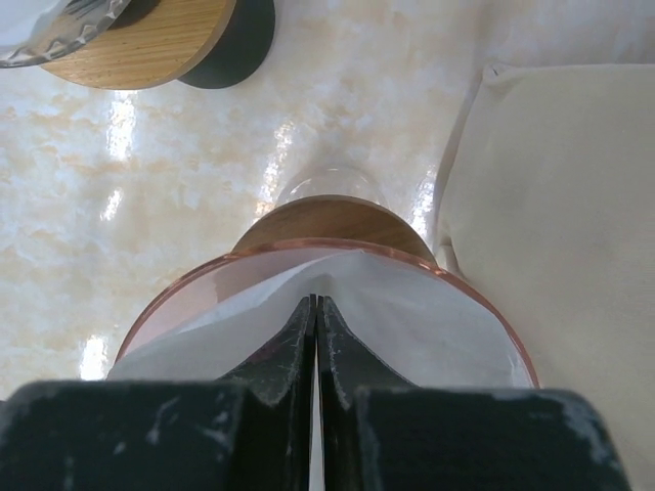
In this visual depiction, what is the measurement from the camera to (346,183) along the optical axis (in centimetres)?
30.2

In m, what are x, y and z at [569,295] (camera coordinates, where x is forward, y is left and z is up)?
(0.186, -0.113, -0.022)

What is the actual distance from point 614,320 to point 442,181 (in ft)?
0.535

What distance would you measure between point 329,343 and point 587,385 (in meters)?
0.139

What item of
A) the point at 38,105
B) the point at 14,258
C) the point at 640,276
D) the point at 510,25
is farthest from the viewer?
the point at 14,258

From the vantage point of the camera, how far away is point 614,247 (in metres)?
0.163

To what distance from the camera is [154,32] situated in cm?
14.3

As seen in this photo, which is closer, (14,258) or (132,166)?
(132,166)

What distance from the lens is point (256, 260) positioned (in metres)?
0.122

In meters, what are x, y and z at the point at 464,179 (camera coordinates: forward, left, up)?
(0.273, -0.093, 0.047)

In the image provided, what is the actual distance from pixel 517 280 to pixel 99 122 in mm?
303

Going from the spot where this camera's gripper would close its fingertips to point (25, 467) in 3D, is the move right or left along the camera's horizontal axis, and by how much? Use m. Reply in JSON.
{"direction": "left", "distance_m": 0.019}

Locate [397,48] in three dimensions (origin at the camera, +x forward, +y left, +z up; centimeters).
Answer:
(27.3, -4.8, 13.7)

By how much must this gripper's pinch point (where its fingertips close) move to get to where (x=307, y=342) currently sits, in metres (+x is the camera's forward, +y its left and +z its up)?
(-0.049, 0.001, -0.003)

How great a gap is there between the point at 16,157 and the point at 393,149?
28.5cm

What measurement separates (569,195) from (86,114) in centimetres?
31.8

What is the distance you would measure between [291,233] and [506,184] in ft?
0.471

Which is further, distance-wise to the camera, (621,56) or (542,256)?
(621,56)

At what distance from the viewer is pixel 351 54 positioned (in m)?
0.274

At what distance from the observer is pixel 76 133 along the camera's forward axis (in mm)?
295

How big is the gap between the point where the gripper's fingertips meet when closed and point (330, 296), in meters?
0.015

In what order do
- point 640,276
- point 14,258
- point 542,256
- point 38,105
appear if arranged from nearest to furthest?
1. point 640,276
2. point 542,256
3. point 38,105
4. point 14,258

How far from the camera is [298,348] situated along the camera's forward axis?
0.302 ft

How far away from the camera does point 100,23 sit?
0.096 m

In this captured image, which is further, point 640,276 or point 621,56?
point 621,56

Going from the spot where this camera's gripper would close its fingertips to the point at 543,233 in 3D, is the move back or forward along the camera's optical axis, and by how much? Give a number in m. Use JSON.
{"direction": "forward", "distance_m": 0.057}

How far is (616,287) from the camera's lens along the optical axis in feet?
0.528
